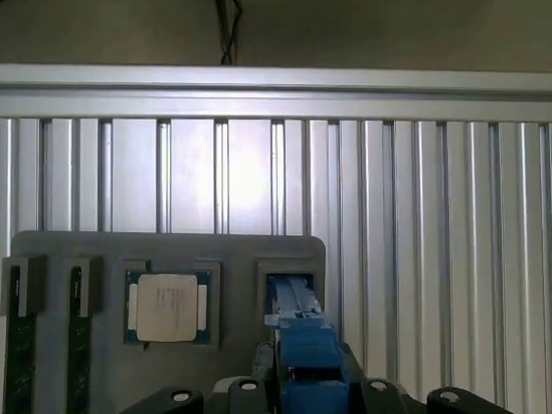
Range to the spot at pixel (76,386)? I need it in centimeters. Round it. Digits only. 24
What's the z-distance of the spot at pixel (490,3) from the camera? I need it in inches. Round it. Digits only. 47
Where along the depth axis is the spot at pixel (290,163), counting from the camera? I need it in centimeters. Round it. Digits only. 29
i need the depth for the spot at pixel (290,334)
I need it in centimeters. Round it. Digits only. 12
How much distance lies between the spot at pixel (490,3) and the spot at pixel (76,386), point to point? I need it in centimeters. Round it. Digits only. 145
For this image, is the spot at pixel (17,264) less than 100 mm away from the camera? no
